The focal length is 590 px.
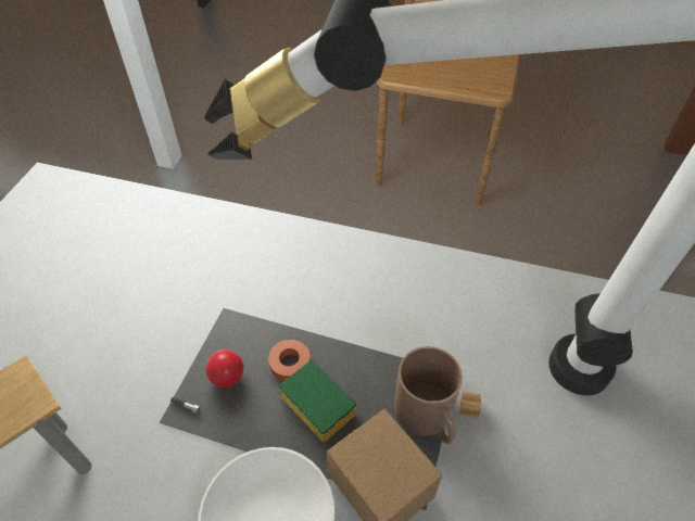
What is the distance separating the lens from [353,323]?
984mm

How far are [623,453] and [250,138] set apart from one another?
677 millimetres

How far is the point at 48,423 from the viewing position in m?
0.712

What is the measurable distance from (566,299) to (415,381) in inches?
12.56

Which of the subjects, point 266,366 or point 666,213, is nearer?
point 666,213

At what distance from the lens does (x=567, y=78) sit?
2697 millimetres

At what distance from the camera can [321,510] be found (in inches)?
30.41

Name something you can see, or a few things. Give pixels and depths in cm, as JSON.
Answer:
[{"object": "box", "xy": [382, 471], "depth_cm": 73.8}, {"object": "sponge", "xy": [317, 399], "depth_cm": 85.6}, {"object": "mug", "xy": [431, 384], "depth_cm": 90.5}, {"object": "ball", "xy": [225, 368], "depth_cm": 86.9}]

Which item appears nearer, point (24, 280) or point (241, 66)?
point (24, 280)

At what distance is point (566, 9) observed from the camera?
1.664ft

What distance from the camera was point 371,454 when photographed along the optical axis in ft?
2.468

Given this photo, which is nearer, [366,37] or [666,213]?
[366,37]

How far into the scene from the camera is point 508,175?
228.1 centimetres

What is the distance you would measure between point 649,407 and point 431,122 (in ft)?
5.915

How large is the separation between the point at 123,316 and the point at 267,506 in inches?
16.28

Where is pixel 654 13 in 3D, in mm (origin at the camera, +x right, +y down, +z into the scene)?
(253, -204, 485)

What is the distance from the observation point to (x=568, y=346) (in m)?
0.914

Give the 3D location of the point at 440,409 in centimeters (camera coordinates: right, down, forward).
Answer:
(12.5, 20.1, 79.1)
